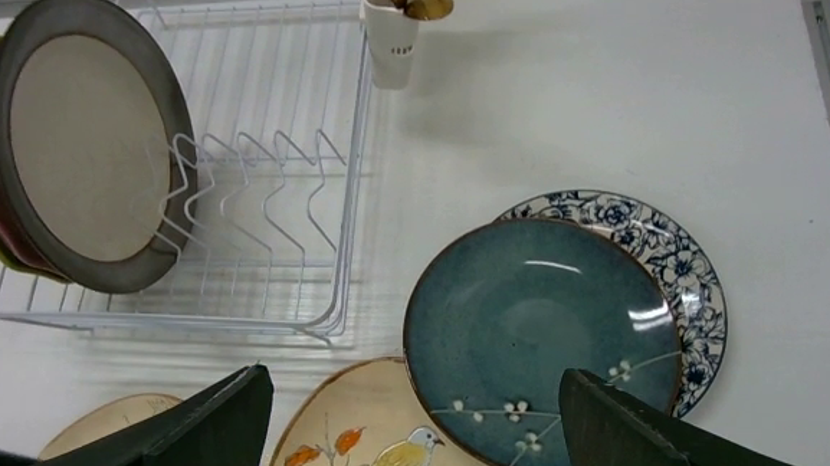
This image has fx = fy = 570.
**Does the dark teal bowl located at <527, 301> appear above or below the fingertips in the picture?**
The dark teal bowl located at <527, 301> appears above the fingertips in the picture.

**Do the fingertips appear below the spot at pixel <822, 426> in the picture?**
No.

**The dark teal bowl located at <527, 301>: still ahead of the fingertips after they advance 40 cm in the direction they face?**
No

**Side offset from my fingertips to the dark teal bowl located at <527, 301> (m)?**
Should be 0.093 m to the right.

